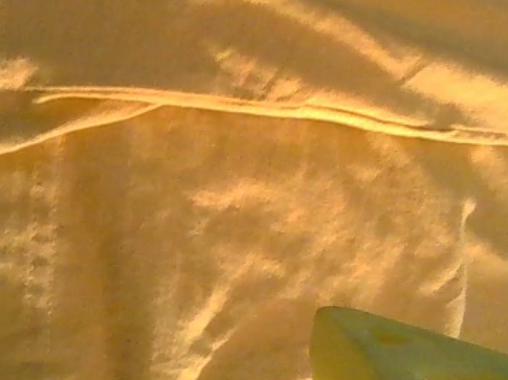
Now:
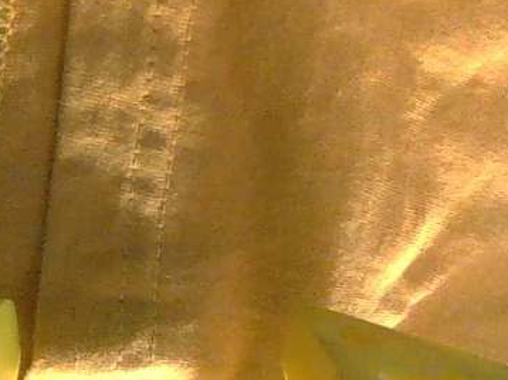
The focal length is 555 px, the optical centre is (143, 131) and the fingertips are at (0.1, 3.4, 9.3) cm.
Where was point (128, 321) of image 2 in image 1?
[32, 376]
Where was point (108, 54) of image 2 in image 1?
[10, 215]
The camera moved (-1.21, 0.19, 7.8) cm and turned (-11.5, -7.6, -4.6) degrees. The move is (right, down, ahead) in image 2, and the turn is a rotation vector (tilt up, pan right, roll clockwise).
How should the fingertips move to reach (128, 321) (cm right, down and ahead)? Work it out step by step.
Same point in image 1: (32, 376)
Lens distortion: small
Corrected for the turn = (32, 376) rotated by (11.5, 7.6, 4.6) degrees = (98, 243)
Shift in y = 243 - 321 = -78 px
Pixels from centre = 243 - 131 = 112 px
Depth = (focal length × move down - pixels from centre × move ahead) / shift = (555 × 0.19 - 112 × 7.8) / (-78) = (105.45 - 873.6) / (-78) = -768.15 / (-78) = 9.8 cm
Right of the camera = (x - centre x) × depth / focal length = (128 - 143) × 9.8 / 555 = -0.3 cm
Down from the camera = (y - centre y) × depth / focal length = (321 - 131) × 9.8 / 555 = 3.4 cm
Offset = (right, down, depth) - fingertips = (-0.3, 3.4, 9.8) - (0.1, 3.4, 9.3) = (-0.4, 0.0, 0.5) cm
If I closed now, would that point be between the fingertips? yes
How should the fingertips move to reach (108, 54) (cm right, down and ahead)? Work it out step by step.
Same point in image 1: (10, 215)
Lens distortion: small
Corrected for the turn = (10, 215) rotated by (11.5, 7.6, 4.6) degrees = (85, 95)
Shift in y = 95 - 54 = 41 px
Pixels from centre = 95 - 131 = -36 px
Depth = (focal length × move down - pixels from centre × move ahead) / shift = (555 × 0.19 - (-36) × 7.8) / 41 = (105.45 - (-280.8)) / 41 = 386.25 / 41 = 9.4 cm
Right of the camera = (x - centre x) × depth / focal length = (108 - 143) × 9.4 / 555 = -0.6 cm
Down from the camera = (y - centre y) × depth / focal length = (54 - 131) × 9.4 / 555 = -1.3 cm
Offset = (right, down, depth) - fingertips = (-0.6, -1.3, 9.4) - (0.1, 3.4, 9.3) = (-0.7, -4.7, 0.1) cm
If I closed now, would that point be between the fingertips? no
